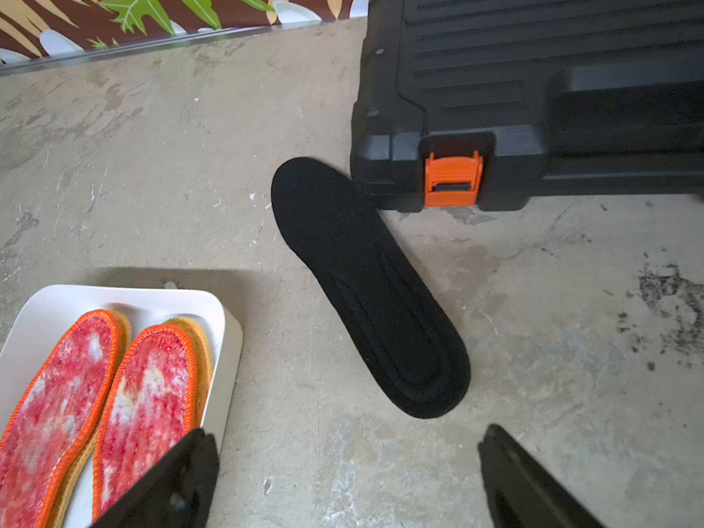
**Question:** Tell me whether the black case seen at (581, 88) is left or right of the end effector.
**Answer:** right

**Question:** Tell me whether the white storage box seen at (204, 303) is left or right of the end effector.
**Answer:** left

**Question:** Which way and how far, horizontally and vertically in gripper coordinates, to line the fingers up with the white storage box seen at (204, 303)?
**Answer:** 11.0 cm left / 5.2 cm down

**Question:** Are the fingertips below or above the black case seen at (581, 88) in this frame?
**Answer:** below

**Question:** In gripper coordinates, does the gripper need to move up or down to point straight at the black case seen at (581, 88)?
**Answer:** up

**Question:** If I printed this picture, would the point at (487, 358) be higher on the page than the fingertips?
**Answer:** yes

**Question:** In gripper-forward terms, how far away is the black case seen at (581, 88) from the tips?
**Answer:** 16.2 cm

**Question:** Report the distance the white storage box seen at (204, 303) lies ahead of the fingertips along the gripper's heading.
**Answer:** 14.8 cm

